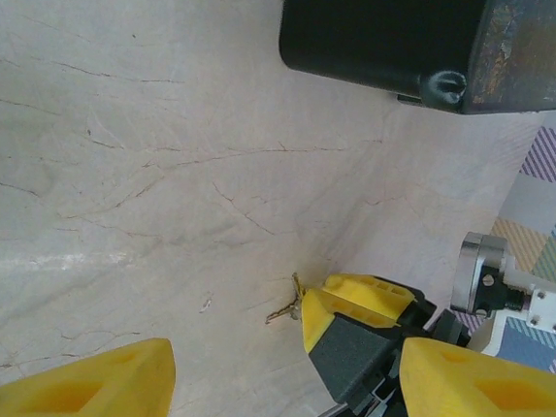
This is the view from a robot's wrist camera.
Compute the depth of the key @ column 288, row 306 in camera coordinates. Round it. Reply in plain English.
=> Measured from the camera, the key @ column 288, row 306 is 27 cm away.
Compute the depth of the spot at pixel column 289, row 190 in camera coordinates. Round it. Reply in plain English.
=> Measured from the camera, the spot at pixel column 289, row 190 is 22 cm away.
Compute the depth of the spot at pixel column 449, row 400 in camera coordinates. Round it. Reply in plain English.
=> Measured from the camera, the spot at pixel column 449, row 400 is 7 cm away.
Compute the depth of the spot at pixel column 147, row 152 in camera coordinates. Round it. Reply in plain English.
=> Measured from the camera, the spot at pixel column 147, row 152 is 15 cm away.
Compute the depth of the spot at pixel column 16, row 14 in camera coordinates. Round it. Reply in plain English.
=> Measured from the camera, the spot at pixel column 16, row 14 is 10 cm away.
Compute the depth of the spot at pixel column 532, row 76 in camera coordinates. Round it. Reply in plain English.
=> Measured from the camera, the spot at pixel column 532, row 76 is 16 cm away.
